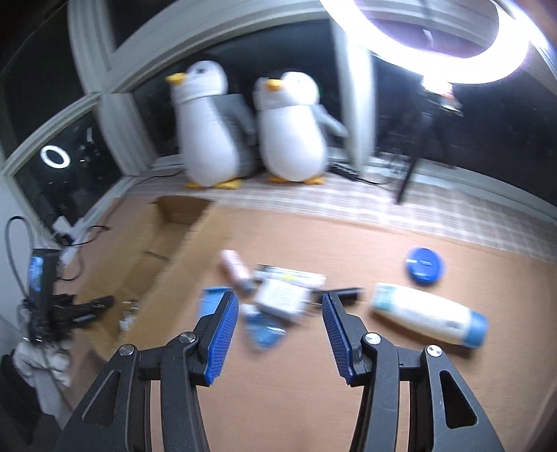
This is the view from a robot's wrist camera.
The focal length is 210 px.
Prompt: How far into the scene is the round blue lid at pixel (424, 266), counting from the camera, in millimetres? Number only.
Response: 219

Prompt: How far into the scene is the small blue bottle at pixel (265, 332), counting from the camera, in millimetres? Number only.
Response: 215

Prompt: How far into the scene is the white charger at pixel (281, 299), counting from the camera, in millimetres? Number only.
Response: 221

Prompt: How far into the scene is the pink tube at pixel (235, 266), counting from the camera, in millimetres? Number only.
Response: 268

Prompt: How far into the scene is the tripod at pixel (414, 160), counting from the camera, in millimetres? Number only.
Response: 267

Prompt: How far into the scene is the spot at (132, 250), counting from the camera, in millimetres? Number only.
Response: 319

